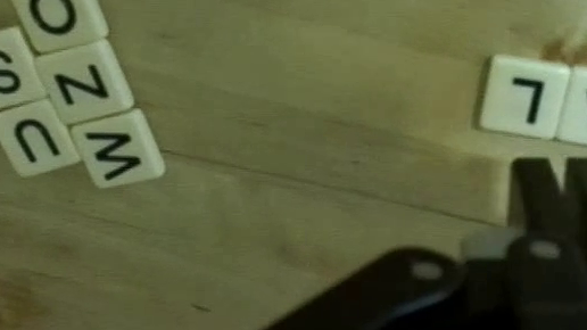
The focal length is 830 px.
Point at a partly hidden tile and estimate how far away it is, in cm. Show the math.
Position in the image: (120, 154)
Edge pixels: (83, 160), (155, 141)
Size in pixels = √((155 − 83)² + (160 − 141)²) = 74 px
Actual size ≈ 1.9 cm
Distance from the camera = focal length × actual size ÷ size in pixels = 830 × 1.9 ÷ 74 = 21.3 cm
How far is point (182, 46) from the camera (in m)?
0.202
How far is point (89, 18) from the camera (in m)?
0.197
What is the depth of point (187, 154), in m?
0.215
